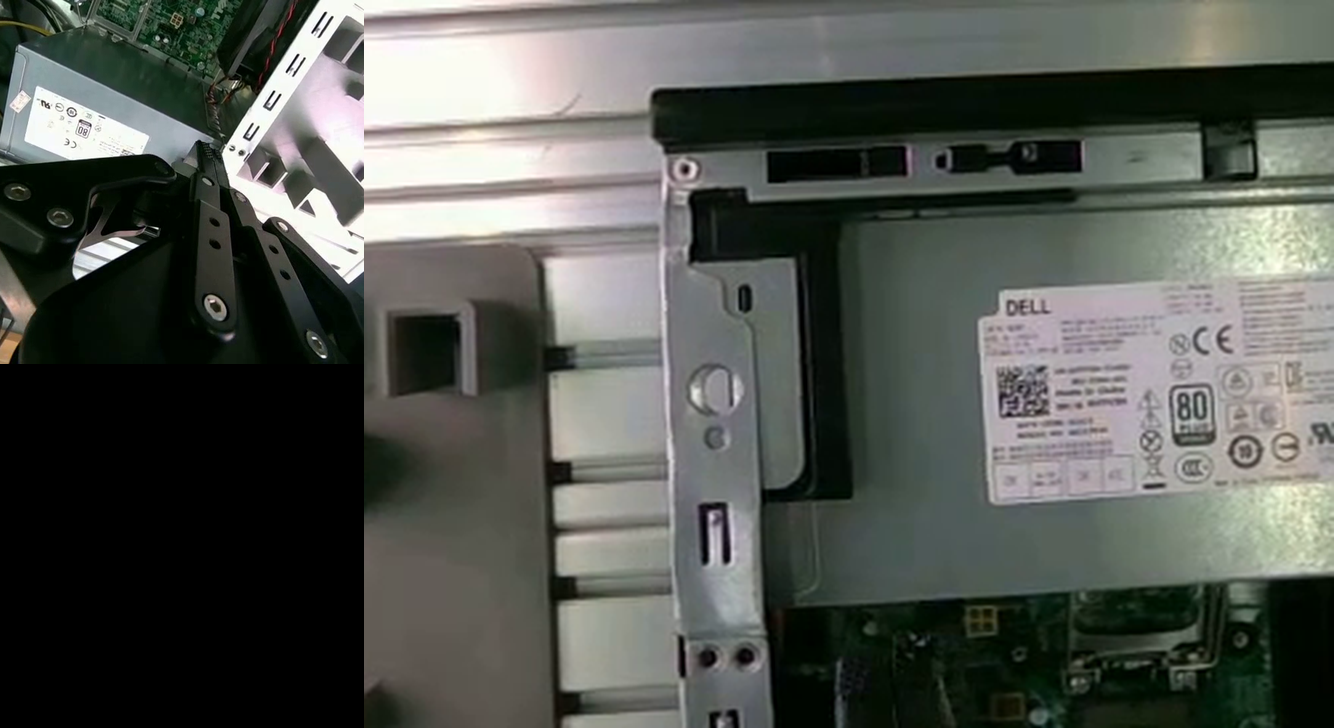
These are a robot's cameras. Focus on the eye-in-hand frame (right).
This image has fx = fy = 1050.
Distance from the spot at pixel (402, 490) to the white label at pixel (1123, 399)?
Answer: Looks like 25.8 cm.
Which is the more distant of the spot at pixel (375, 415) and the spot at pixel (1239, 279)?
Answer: Probably the spot at pixel (375, 415).
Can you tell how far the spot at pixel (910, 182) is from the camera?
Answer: The spot at pixel (910, 182) sits about 20.0 cm away.
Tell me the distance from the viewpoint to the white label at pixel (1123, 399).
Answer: Roughly 21.3 cm.
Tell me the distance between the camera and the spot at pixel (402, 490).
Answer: Approximately 36.1 cm.
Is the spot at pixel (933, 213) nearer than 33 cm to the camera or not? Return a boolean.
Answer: True
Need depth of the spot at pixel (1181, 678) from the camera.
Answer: The camera is 35.9 cm from the spot at pixel (1181, 678).
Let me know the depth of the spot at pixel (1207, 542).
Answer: Depth: 21.6 cm.
